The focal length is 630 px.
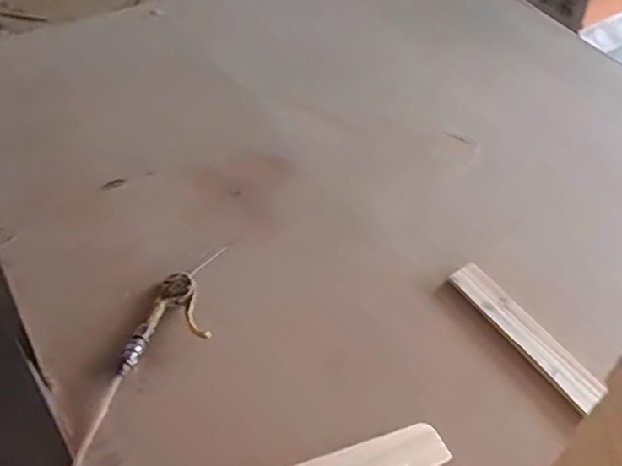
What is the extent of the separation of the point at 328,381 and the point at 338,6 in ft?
3.16

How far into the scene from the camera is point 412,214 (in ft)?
3.41

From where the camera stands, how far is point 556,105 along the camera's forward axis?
129.9cm

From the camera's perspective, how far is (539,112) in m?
1.29

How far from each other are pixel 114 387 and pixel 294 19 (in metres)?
0.97

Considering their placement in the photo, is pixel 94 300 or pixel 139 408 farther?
pixel 94 300

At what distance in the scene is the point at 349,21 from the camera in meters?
1.48

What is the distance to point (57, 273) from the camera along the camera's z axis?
2.945ft

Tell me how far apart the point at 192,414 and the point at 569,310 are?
58.7 centimetres

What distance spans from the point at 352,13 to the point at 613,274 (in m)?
0.86

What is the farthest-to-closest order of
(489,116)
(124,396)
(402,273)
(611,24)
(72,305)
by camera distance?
1. (611,24)
2. (489,116)
3. (402,273)
4. (72,305)
5. (124,396)

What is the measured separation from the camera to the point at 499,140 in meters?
1.20

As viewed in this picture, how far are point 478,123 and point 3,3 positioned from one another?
5.670 ft

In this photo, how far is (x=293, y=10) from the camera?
144.4cm

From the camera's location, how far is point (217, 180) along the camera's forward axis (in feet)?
3.32

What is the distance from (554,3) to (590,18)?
17.0cm

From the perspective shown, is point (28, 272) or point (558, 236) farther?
point (558, 236)

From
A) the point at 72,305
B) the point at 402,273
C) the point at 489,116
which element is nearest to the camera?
the point at 72,305

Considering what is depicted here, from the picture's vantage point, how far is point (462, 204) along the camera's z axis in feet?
3.53

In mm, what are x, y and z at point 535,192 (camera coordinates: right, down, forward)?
(398, -72, 1093)

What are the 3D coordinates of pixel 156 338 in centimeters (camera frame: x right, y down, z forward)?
(-19.8, 13.5, 81.7)

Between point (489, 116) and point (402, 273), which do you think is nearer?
point (402, 273)

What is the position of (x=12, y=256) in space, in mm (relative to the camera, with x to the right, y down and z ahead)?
(-425, 33, 913)
